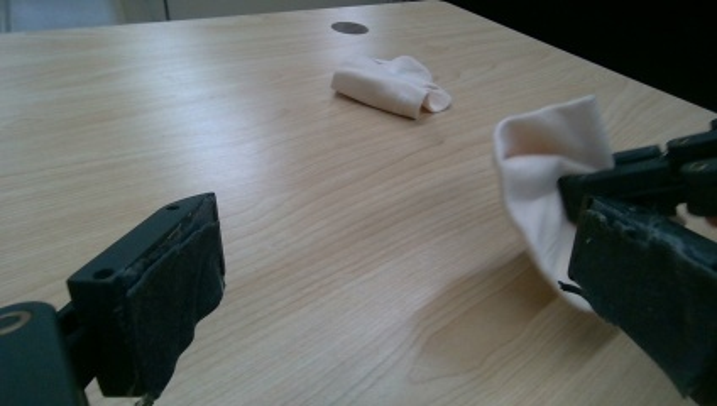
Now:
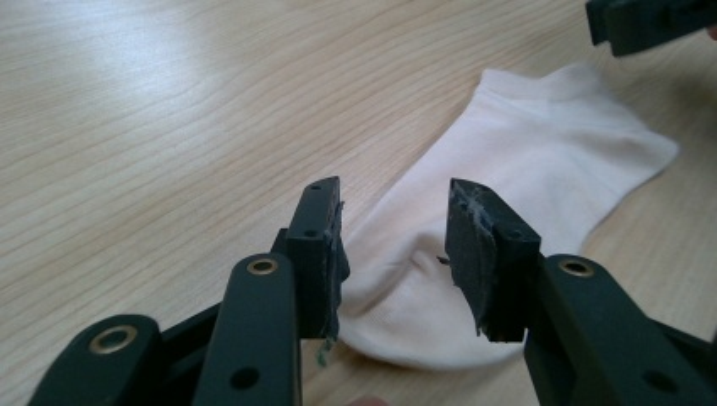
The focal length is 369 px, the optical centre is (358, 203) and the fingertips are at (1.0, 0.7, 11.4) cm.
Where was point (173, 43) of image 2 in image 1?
[245, 170]
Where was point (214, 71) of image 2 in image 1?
[270, 195]
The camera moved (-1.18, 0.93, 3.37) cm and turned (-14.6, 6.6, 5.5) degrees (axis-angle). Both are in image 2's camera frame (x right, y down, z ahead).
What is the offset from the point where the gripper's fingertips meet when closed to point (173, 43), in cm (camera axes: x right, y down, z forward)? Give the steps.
Same point in image 1: (245, 170)
Lens distortion: small
With the camera's turn undone = (245, 170) rotated by (14.6, -6.6, -5.5) degrees = (181, 82)
Parallax in y = 82 − 43 = 39 px
Pixels from centre = 82 − 203 = -121 px
Depth = (focal length × move down − pixels from centre × move ahead) ÷ parallax = (369 × 0.93 − (-121) × 3.37) ÷ 39 = (343.17 − (-407.77)) ÷ 39 = 750.94 ÷ 39 = 19.3 cm
Right of the camera ≈ -9.8 cm
Down from the camera ≈ -8.5 cm
From the fingertips = (right, down, depth) − fingertips = (-9.8, -8.5, 19.3) − (1.0, 0.7, 11.4) = (-10.8, -9.2, 7.9) cm
Is that point where the fingertips would close? no
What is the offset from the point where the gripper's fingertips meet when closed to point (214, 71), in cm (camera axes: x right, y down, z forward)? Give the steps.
Same point in image 1: (270, 195)
Lens distortion: small
With the camera's turn undone = (270, 195) rotated by (14.6, -6.6, -5.5) degrees = (214, 108)
Parallax in y = 108 − 71 = 37 px
Pixels from centre = 108 − 203 = -95 px
Depth = (focal length × move down − pixels from centre × move ahead) ÷ parallax = (369 × 0.93 − (-95) × 3.37) ÷ 37 = (343.17 − (-320.15)) ÷ 37 = 663.32 ÷ 37 = 17.9 cm
Right of the camera = (x − centre x) × depth ÷ focal length = (214 − 358) × 17.9 ÷ 369 = -7.0 cm
Down from the camera = (y − centre y) × depth ÷ focal length = (71 − 203) × 17.9 ÷ 369 = -6.4 cm
From the fingertips = (right, down, depth) − fingertips = (-7.0, -6.4, 17.9) − (1.0, 0.7, 11.4) = (-8.0, -7.1, 6.5) cm
Is that point where the fingertips would close? no
